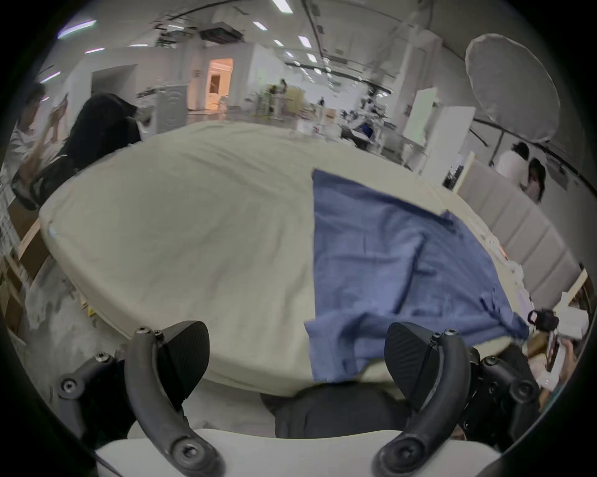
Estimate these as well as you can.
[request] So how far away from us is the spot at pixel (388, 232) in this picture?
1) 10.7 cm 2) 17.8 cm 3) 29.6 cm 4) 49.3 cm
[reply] 3
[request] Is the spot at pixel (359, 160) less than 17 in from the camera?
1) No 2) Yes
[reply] 1
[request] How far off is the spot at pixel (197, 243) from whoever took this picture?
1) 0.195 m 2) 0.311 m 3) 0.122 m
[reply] 1
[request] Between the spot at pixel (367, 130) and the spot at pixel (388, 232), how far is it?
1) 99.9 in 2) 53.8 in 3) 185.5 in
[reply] 3
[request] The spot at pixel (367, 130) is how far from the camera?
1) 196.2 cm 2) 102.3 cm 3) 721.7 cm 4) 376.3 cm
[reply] 4
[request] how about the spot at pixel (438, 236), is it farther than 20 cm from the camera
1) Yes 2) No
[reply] 1
